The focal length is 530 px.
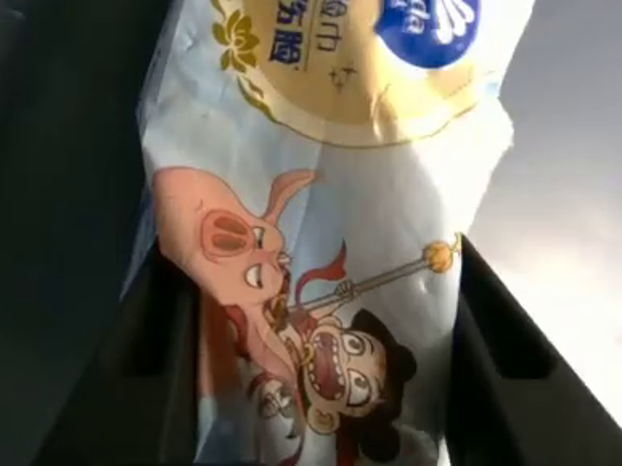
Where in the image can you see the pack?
(319,185)

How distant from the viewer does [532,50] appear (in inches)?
7.69

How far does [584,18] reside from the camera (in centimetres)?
19.4

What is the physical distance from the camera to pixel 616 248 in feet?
0.61

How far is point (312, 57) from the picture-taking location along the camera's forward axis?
89mm

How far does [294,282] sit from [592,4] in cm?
16.8

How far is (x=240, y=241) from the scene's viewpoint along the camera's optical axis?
91 mm

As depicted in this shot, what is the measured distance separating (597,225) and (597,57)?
2.29 inches

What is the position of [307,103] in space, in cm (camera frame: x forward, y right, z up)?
(9.0, -0.1, 2.1)

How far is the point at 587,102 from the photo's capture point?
191 mm

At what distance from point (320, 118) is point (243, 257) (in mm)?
27

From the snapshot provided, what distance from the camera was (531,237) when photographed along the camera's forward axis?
0.615 ft

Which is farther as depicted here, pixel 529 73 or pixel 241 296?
pixel 529 73

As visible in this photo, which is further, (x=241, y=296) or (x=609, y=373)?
(x=609, y=373)

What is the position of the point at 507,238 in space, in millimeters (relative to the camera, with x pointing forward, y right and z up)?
(188, 65, -2)

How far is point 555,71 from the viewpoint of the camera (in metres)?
0.19
